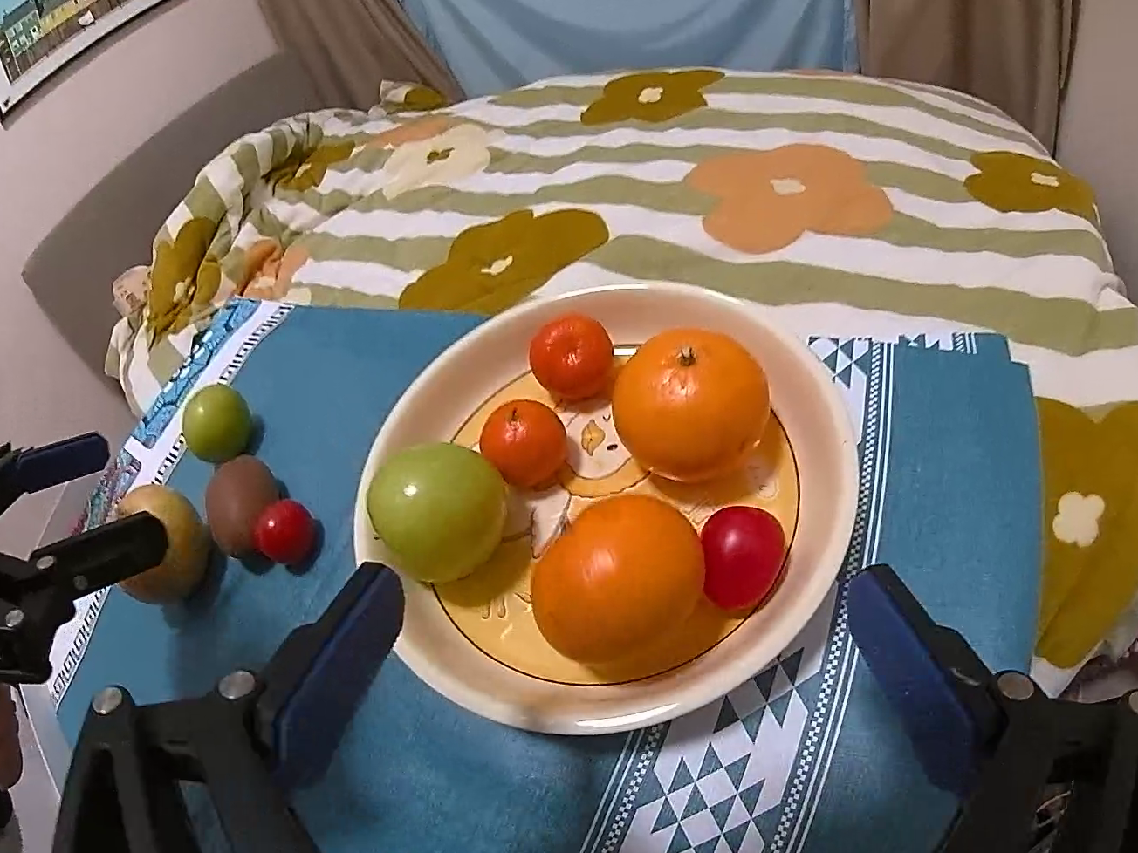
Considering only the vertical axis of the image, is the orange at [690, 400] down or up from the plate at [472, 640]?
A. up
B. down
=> A
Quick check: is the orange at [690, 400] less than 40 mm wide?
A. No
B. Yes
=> A
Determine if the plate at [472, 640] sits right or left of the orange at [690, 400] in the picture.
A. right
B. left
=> B
